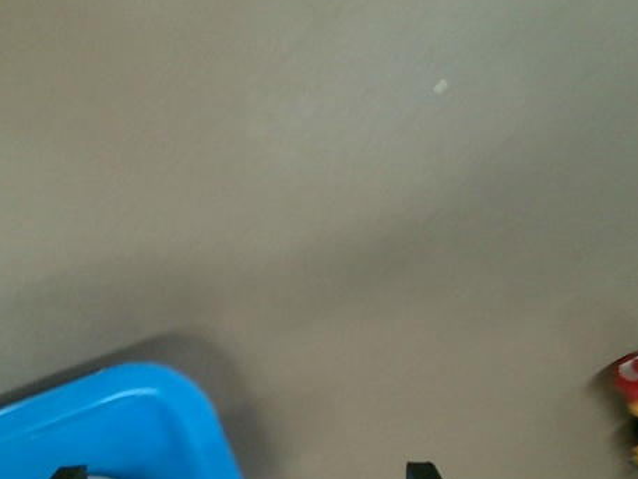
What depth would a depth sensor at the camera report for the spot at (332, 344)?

The spot at (332, 344) sits about 11.1 in away.

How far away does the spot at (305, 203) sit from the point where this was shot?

Close to 10.8 in.

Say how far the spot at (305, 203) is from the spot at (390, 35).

About 3.7 in, straight-line.

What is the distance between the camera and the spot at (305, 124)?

It's about 10.7 in away.

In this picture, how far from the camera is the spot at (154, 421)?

That's 10.3 in.

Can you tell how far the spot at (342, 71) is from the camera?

The depth is 10.8 in.

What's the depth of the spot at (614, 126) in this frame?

The depth is 11.9 in.

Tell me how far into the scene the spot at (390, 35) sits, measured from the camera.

Around 10.9 in.

